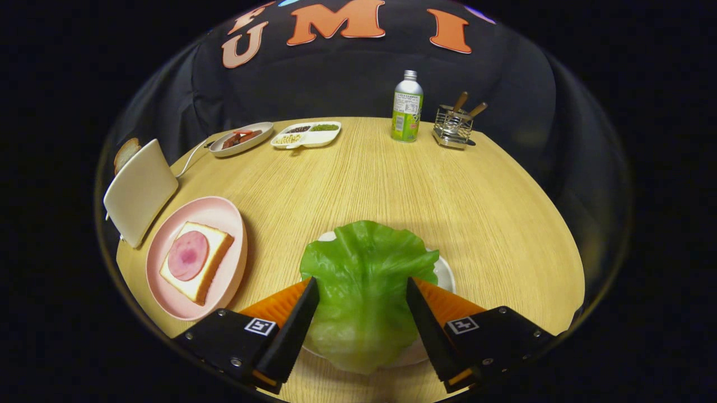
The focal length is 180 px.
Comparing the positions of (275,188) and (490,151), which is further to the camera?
(490,151)

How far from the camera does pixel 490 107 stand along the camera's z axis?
1.464ft

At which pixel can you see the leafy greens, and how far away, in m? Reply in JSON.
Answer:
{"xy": [364, 291], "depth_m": 0.129}

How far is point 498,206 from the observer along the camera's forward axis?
23.8 centimetres

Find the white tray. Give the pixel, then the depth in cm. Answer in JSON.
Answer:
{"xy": [446, 271], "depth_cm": 15.5}

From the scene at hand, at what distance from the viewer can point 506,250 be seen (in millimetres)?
181

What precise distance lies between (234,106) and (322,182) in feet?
2.902

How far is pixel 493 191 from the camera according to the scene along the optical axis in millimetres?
264

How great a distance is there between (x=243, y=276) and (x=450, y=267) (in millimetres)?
227

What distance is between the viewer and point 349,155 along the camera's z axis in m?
0.340

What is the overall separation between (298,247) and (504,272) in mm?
245

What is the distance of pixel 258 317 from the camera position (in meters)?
0.074

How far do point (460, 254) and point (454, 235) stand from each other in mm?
30

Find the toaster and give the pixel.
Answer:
(140,191)

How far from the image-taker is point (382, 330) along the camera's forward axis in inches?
4.23

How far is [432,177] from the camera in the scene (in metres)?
0.288

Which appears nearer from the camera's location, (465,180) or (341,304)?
(341,304)

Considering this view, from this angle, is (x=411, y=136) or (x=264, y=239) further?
(x=411, y=136)

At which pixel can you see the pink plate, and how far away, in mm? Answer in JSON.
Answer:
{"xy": [224, 221], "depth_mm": 200}

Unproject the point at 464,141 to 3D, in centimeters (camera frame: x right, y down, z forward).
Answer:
(22.7, -17.4, 34.5)

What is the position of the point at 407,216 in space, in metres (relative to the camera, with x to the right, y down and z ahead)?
(0.055, 0.012, 0.228)
